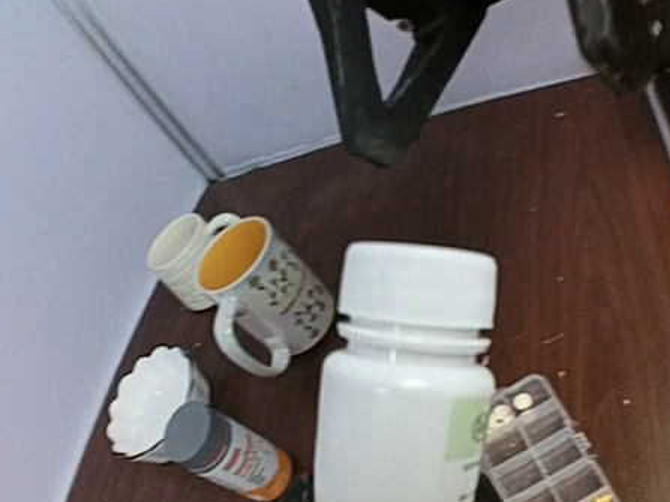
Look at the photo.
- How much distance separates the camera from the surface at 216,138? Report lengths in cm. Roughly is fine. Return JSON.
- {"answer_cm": 87}
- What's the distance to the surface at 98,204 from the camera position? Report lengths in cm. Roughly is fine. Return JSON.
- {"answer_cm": 72}
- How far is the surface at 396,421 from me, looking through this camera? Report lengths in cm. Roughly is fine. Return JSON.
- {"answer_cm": 7}
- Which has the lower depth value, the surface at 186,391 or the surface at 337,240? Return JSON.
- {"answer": "surface at 186,391"}
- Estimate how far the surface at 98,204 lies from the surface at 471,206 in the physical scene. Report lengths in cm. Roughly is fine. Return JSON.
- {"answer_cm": 55}
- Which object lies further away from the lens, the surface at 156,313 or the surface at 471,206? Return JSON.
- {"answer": "surface at 156,313"}
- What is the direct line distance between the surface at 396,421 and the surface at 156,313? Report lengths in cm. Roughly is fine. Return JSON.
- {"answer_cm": 68}
